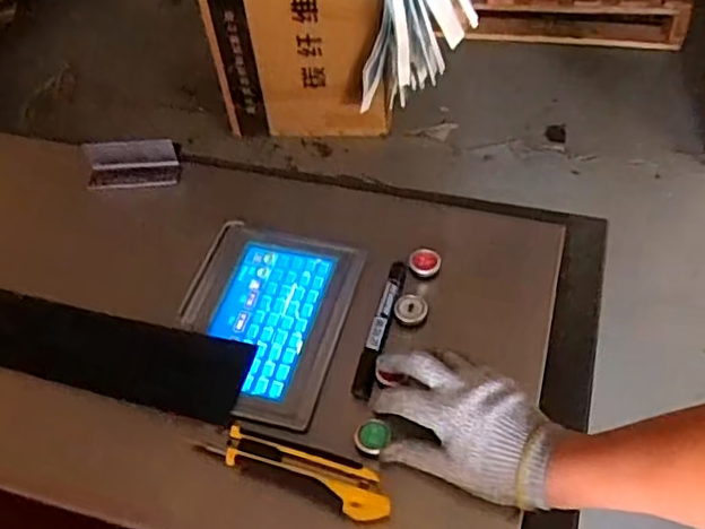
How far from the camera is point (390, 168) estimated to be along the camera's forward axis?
1.808 metres

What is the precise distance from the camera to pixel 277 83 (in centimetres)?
163.6

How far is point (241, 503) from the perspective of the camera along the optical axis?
525 mm

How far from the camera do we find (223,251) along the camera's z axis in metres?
0.671

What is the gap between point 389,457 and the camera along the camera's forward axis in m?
0.526

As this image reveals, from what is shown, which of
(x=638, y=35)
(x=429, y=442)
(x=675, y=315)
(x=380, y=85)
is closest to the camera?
(x=429, y=442)

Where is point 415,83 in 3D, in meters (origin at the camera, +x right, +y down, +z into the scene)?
(0.147, -0.425, 1.649)

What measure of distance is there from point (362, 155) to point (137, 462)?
1294 millimetres

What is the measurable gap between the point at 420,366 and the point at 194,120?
1472 mm

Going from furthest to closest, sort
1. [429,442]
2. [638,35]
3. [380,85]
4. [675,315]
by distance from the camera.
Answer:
[638,35], [380,85], [675,315], [429,442]

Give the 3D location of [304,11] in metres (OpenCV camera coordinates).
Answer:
(-0.103, -0.540, 1.505)

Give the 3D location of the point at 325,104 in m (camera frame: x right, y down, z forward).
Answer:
(-0.063, -0.379, 1.669)

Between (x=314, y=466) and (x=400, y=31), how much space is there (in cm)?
116.3

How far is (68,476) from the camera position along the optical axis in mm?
542

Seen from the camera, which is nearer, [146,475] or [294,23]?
[146,475]

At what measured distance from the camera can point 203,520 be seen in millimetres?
518

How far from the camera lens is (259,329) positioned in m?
0.616

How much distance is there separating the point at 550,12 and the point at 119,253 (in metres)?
1.550

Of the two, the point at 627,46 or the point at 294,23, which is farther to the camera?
the point at 627,46

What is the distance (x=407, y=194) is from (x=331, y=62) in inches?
38.59

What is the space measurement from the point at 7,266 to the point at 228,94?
908mm

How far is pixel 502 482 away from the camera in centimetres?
49.2

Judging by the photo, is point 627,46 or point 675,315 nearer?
point 675,315
